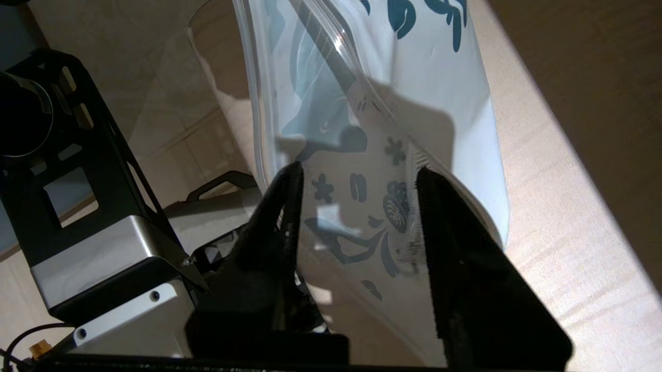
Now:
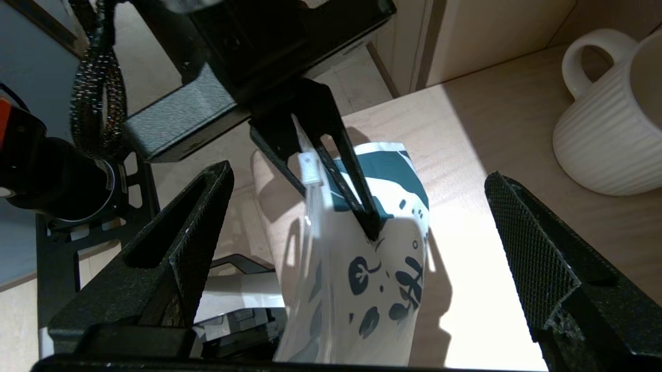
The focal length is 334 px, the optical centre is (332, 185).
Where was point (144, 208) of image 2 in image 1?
[98, 129]
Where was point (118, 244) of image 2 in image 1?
[82, 172]
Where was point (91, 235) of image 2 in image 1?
[50, 168]
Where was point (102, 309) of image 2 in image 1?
on the gripper
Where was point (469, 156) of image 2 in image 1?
out of view
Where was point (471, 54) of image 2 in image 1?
out of view
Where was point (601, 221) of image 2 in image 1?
[632, 22]
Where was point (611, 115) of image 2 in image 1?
out of view
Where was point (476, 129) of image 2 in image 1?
out of view
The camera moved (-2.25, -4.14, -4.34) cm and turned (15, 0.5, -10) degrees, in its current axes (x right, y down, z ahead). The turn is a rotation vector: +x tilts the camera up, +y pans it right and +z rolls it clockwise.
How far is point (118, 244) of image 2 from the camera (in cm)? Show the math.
Same point in image 1: (82, 172)
Lens distortion: small
Corrected for the turn = (82, 172) rotated by (-15, -0.5, 10) degrees = (74, 216)
Disparity in x = 74 − 118 = -44 px
Pixels from centre = 74 − 332 = -258 px
Depth = (focal length × move right − pixels from centre × move ahead) / disparity = (334 × (-2.25) − (-258) × (-4.34)) / (-44) = (-751.5 − 1119.72) / (-44) = -1871.22 / (-44) = 42.5 cm
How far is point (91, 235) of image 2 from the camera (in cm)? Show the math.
Same point in image 1: (50, 168)
Lens distortion: small
Corrected for the turn = (50, 168) rotated by (-15, -0.5, 10) degrees = (44, 206)
Disparity in x = 44 − 91 = -47 px
Pixels from centre = 44 − 332 = -288 px
Depth = (focal length × move right − pixels from centre × move ahead) / disparity = (334 × (-2.25) − (-288) × (-4.34)) / (-47) = (-751.5 − 1249.92) / (-47) = -2001.42 / (-47) = 42.6 cm
